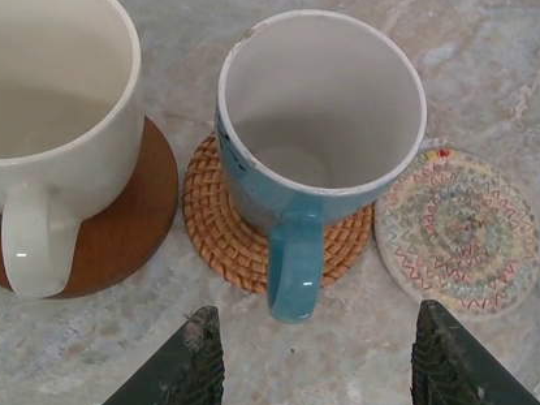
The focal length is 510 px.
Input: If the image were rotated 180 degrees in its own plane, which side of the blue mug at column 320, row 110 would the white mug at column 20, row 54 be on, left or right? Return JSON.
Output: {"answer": "right"}
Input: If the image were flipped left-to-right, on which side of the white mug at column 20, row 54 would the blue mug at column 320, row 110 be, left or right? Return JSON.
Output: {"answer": "left"}
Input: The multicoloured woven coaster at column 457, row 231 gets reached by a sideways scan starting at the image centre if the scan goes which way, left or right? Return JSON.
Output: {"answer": "right"}
